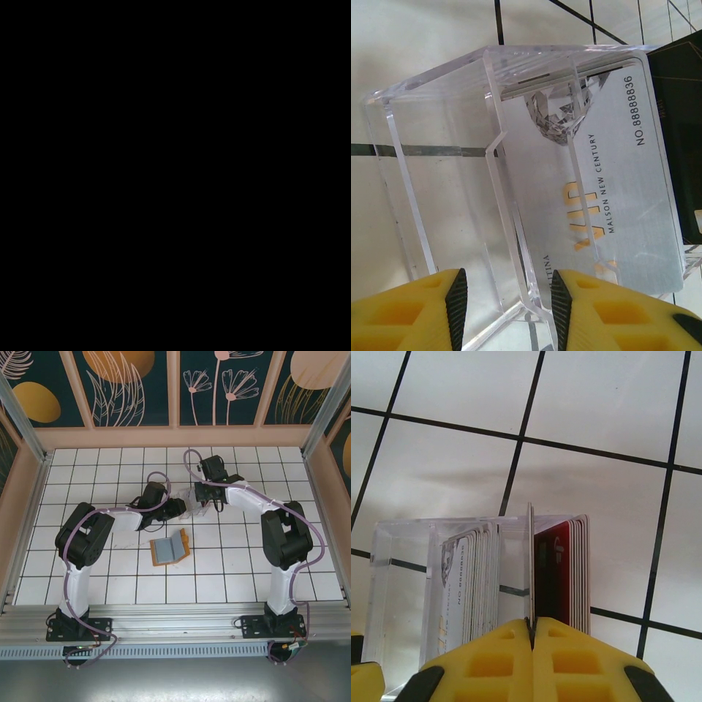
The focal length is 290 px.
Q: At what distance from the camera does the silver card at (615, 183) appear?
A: I'd say 110 mm.
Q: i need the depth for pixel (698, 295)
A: Looks like 346 mm.
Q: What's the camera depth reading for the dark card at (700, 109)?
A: Depth: 111 mm.
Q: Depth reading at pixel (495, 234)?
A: About 132 mm.
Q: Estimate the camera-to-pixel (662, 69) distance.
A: I'd say 115 mm.
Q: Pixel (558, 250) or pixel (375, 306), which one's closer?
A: Pixel (375, 306).
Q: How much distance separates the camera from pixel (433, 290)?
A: It's 73 mm away.
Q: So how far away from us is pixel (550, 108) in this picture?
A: Estimated at 112 mm.
